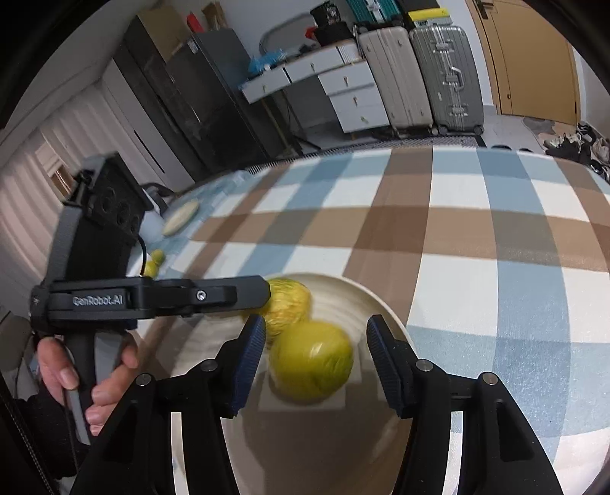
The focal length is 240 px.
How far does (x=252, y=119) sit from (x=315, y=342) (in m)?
2.033

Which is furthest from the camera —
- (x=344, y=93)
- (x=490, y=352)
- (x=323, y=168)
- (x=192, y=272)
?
(x=344, y=93)

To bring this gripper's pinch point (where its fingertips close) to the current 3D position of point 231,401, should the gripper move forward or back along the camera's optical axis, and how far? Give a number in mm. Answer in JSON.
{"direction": "back", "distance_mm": 70}

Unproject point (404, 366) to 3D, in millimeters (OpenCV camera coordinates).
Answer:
(30, 35, 70)

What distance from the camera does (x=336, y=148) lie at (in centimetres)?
157.3

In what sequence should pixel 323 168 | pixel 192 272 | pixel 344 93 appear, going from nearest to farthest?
pixel 192 272
pixel 323 168
pixel 344 93

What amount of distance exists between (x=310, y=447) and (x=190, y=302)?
0.117 meters

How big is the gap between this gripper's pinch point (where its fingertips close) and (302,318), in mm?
37

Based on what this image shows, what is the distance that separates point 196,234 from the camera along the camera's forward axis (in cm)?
41.3

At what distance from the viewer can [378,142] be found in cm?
141.3

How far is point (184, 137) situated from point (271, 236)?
2600mm

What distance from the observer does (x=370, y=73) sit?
1062 millimetres

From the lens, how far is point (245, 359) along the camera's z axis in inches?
3.18

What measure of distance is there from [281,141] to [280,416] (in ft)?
7.171

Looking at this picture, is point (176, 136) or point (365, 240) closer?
point (365, 240)

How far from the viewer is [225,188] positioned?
31.91 inches

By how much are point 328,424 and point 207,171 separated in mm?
2846

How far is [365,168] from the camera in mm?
316

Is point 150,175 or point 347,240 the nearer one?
point 347,240

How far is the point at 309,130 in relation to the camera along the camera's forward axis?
6.625 feet

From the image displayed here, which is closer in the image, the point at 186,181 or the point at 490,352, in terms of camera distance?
the point at 490,352

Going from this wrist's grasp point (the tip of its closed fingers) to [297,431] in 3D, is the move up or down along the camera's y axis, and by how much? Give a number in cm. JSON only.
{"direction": "down", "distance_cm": 7.7}

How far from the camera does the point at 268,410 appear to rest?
0.477 ft

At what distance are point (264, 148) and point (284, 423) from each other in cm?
203.8

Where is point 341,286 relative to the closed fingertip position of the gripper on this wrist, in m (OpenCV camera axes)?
(0.017, -0.019, 0.040)

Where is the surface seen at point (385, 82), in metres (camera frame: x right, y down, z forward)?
(0.431, -1.118, 1.078)

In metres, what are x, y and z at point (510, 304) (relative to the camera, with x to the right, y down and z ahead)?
(0.139, 0.029, 0.123)
